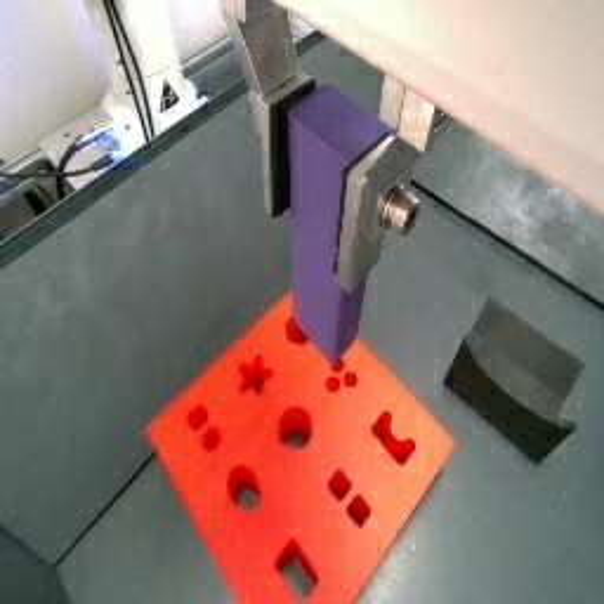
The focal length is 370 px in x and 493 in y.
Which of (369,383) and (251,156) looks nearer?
(369,383)

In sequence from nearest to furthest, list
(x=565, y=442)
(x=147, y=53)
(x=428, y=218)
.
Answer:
(x=565, y=442), (x=147, y=53), (x=428, y=218)

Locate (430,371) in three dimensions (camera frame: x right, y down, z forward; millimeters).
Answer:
(174, 64, 472)

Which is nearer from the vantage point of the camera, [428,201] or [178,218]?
[178,218]

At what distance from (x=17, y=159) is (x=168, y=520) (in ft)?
2.280

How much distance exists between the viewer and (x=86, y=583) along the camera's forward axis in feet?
1.207

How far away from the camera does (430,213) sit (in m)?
0.608

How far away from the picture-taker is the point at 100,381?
393 mm

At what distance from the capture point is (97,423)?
39.2 cm

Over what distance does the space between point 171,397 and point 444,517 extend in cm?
32.1

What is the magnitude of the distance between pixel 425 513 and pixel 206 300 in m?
0.309

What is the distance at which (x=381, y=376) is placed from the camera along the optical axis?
0.414m

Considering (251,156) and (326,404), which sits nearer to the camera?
(326,404)

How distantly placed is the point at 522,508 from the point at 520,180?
14.11 inches

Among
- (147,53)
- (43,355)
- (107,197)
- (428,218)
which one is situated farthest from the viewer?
(428,218)

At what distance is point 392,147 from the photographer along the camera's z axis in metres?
0.113

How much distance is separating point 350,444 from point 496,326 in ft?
0.799

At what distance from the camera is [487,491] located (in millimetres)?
402

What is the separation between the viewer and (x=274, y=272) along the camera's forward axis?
0.509 metres

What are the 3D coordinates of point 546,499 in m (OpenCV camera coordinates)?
(0.273, 0.158, 0.397)

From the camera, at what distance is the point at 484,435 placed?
0.432m

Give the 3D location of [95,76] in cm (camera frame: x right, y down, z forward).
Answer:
(-44.3, -38.1, 81.4)

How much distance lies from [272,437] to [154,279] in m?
0.190
